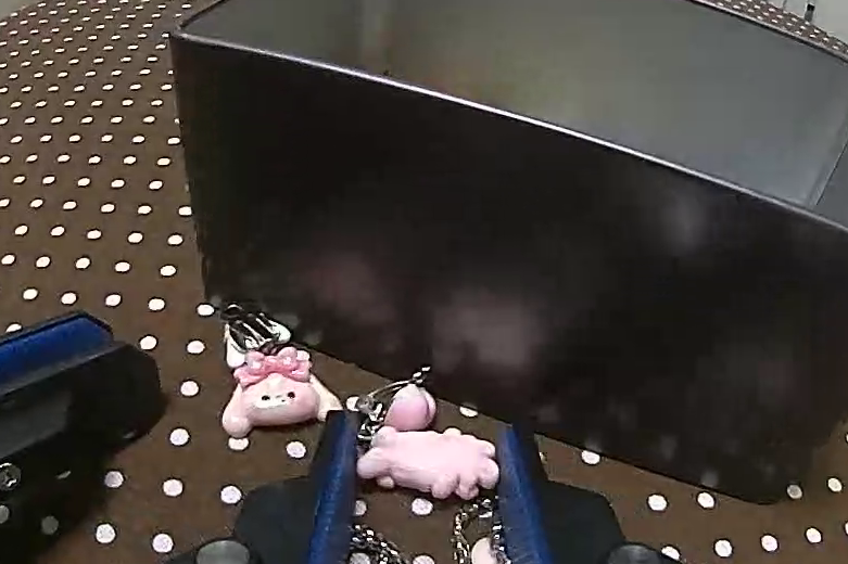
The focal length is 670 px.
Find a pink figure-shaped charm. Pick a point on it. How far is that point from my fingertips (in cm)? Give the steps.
Where the fingertips would meet: pixel (429, 457), depth ≈ 12.9 cm
Pink figure-shaped charm: pixel (277, 387), depth ≈ 12.8 cm
Forward = object depth - fingertip depth = 12.8 - 12.9 = -0.1 cm
Right of the fingertips ≈ -3.0 cm
Down from the fingertips ≈ -1.4 cm
Total distance = √(forward² + right² + down²) = √((-0.1)² + (-3.0)² + (-1.4)²) = 3.3 cm
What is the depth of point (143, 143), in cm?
19.6
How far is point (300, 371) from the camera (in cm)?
13.2
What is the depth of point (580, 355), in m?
0.117
